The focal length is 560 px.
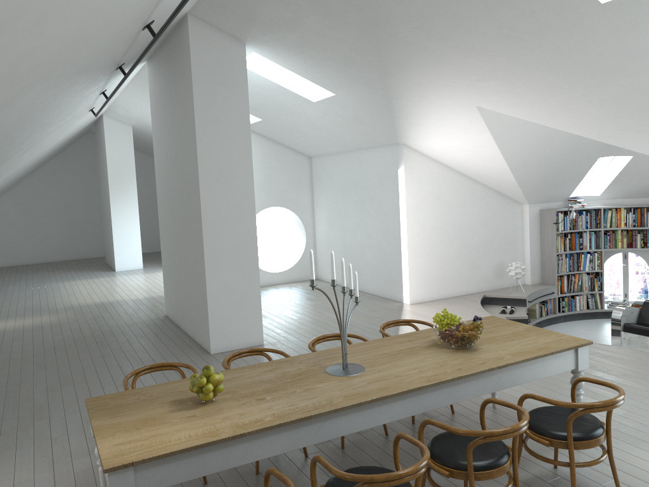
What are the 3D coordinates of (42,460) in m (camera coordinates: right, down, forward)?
(-2.21, 1.83, 4.39)

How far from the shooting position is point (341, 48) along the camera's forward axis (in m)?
6.29

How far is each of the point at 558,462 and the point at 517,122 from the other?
4.98 metres

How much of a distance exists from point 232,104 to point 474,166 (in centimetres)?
410

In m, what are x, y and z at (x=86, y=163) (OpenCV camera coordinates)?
(-7.72, -2.05, 18.23)

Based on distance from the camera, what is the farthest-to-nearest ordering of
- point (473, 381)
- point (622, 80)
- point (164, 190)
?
point (164, 190) → point (622, 80) → point (473, 381)

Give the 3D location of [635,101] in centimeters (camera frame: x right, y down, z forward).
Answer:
(298, -120, 539)

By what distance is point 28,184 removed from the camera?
17486mm

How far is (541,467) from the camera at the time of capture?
154 inches

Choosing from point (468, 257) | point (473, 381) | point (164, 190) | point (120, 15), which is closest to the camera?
point (473, 381)

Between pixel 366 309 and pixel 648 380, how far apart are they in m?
4.35

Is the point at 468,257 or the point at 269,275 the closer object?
the point at 468,257

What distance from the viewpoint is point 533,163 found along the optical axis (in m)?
8.64

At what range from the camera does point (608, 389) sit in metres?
5.23

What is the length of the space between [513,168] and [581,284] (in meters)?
3.21

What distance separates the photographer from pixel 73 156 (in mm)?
18040

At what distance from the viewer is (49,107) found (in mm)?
5878

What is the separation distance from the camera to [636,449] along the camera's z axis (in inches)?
161

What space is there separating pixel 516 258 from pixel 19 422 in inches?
322

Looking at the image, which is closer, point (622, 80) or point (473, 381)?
point (473, 381)

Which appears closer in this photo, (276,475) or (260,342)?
(276,475)

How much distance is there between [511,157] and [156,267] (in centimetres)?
1047

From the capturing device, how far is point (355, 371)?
3676 millimetres
